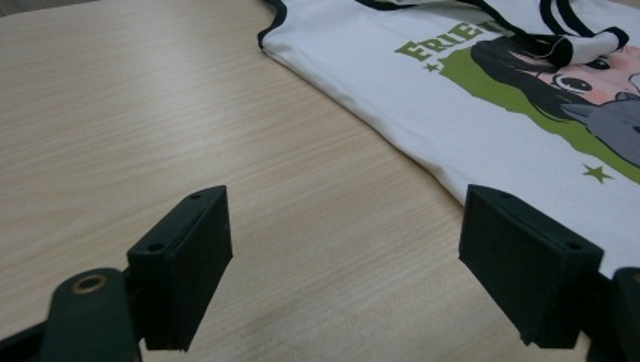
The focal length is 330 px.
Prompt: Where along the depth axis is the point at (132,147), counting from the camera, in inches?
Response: 7.5 in.

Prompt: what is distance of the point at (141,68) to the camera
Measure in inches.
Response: 10.2 in.

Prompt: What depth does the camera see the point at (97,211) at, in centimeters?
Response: 15.8 cm.

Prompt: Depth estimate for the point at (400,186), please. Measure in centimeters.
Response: 16.5 cm.

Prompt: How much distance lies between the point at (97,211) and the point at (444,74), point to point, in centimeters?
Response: 23.1 cm.

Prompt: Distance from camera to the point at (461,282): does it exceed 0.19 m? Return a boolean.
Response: False

